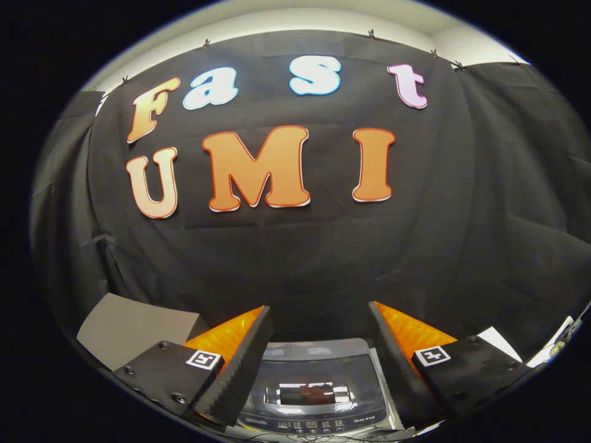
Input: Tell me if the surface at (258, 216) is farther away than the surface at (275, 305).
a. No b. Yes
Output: a.
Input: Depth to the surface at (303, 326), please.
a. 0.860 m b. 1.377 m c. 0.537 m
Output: a.
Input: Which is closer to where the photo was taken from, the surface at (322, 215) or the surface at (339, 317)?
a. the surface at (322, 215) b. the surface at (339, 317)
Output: a.
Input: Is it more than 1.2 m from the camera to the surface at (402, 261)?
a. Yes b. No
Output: b.
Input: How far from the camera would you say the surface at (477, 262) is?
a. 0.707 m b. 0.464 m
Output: a.
